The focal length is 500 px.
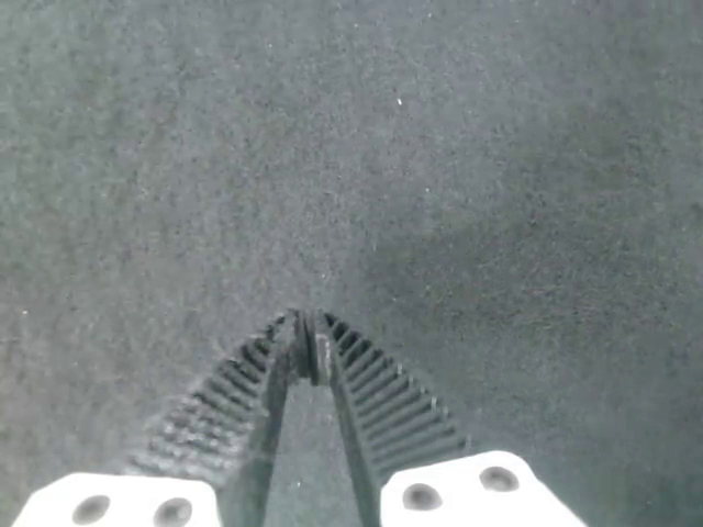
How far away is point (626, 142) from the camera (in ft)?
0.504

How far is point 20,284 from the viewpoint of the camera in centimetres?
15.6

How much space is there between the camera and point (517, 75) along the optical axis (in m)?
0.154

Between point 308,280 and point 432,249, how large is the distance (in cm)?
4.0

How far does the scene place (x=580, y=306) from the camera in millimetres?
154

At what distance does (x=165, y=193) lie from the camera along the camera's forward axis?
0.510 ft

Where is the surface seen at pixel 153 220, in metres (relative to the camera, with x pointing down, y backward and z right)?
(-0.011, -0.155, -0.060)

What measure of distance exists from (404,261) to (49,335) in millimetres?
113

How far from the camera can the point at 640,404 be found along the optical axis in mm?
154

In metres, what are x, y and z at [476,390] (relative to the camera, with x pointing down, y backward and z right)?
(0.041, -0.154, 0.040)

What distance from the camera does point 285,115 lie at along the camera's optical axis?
0.508 feet

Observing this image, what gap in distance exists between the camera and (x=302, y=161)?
0.508 feet

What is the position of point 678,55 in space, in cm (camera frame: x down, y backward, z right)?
(-6.2, -15.3, 10.3)

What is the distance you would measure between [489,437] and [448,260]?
5.6 centimetres

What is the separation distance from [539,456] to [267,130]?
0.131m

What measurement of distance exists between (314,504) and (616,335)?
107 millimetres

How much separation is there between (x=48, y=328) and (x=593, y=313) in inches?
6.63

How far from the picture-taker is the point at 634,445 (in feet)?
0.504
